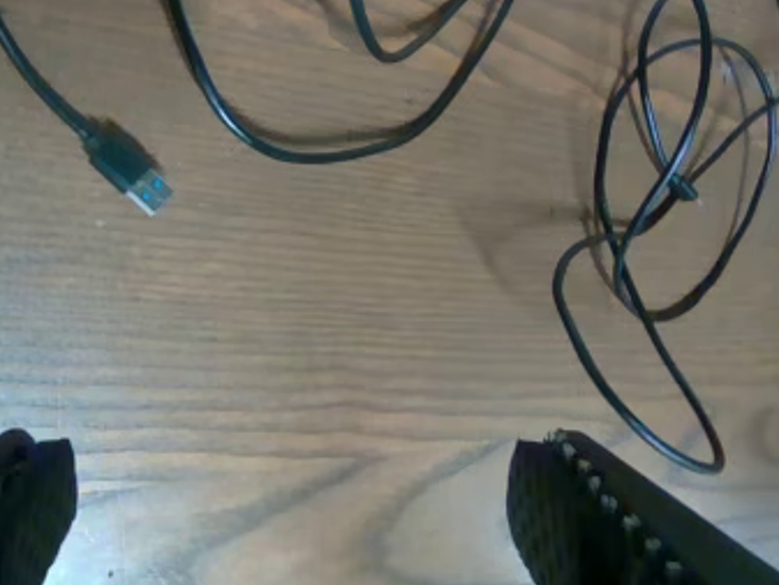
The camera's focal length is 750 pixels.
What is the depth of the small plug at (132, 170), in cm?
26.5
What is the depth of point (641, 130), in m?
0.44
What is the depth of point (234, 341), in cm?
30.4
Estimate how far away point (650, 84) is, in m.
0.45
